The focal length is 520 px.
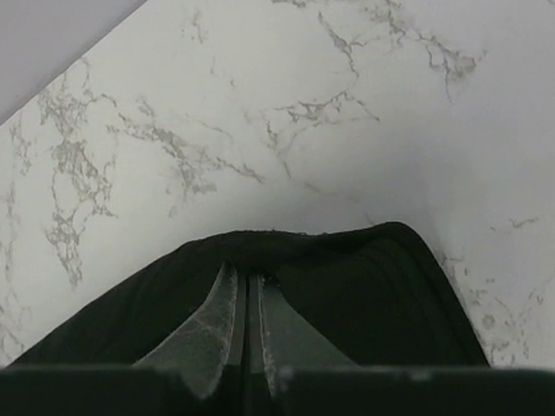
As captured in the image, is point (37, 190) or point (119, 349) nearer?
point (119, 349)

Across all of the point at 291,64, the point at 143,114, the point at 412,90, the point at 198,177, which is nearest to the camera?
the point at 412,90

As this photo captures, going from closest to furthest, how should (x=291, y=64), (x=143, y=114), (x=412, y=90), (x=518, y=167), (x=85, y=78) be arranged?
1. (x=518, y=167)
2. (x=412, y=90)
3. (x=291, y=64)
4. (x=143, y=114)
5. (x=85, y=78)

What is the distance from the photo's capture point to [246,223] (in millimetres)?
241

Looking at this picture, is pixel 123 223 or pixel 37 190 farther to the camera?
pixel 37 190

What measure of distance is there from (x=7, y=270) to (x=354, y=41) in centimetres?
27.5

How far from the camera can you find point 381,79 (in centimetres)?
21.2

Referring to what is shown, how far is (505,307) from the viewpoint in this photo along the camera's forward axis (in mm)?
180

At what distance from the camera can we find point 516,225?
0.181 metres

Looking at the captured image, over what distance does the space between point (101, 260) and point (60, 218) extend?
0.049 metres

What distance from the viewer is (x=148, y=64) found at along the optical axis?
0.287 metres

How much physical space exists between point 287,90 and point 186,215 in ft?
0.265

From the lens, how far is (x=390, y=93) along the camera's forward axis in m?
0.210

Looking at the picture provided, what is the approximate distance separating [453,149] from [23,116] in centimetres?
29.2

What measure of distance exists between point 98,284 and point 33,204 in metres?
0.085

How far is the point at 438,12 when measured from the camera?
20.2 cm

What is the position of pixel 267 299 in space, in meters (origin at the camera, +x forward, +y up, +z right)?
(0.112, -0.020, -0.002)

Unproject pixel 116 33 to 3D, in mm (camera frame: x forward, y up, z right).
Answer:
(305, 105, -97)

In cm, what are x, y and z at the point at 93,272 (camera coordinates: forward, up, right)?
(29.6, -3.8, -10.7)

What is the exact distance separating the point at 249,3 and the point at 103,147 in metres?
0.120

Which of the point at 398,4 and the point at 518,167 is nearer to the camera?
the point at 518,167

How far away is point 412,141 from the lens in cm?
20.3

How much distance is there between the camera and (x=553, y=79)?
179 millimetres
